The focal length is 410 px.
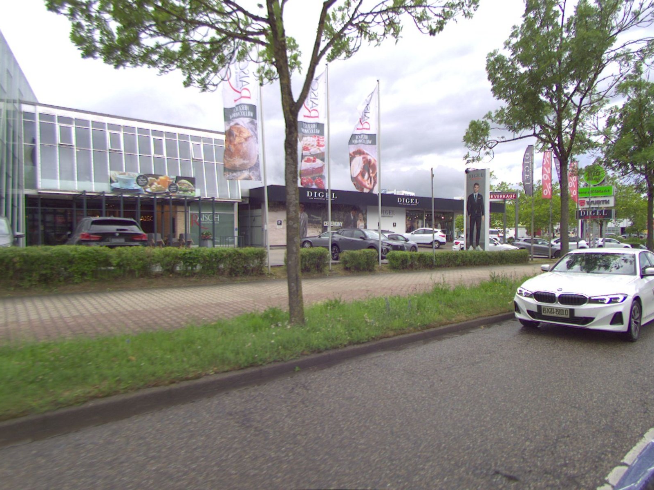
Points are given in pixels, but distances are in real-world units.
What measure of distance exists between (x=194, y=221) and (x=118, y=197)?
4.92 meters

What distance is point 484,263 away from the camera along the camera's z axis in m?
20.3

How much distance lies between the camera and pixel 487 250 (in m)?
20.3

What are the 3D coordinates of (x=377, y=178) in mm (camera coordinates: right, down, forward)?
(1963, -2488, 15676)

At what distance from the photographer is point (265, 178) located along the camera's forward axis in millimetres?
12670

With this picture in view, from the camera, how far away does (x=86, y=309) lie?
7.39m

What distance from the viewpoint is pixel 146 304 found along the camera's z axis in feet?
26.0

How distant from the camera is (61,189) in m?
22.8

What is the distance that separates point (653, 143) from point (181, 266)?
714 inches

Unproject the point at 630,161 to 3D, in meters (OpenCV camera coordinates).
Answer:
(14.16, -3.76, 18.47)

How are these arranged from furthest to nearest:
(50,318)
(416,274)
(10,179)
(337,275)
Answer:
(10,179) → (416,274) → (337,275) → (50,318)

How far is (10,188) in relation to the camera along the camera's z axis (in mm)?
22481

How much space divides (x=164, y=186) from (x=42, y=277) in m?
17.8

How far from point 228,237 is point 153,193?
5.38m

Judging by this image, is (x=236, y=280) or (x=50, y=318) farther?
(x=236, y=280)

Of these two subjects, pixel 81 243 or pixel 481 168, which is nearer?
pixel 81 243

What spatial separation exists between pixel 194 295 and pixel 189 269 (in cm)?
246

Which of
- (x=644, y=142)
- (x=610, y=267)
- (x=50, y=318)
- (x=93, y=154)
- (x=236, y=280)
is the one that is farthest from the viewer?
(x=93, y=154)

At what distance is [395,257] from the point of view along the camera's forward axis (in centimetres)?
1610

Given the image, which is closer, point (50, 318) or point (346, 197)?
point (50, 318)

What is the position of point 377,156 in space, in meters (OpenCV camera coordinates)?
(1.97, -3.32, 15.65)

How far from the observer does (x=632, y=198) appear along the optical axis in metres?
60.7

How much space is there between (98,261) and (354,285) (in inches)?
257
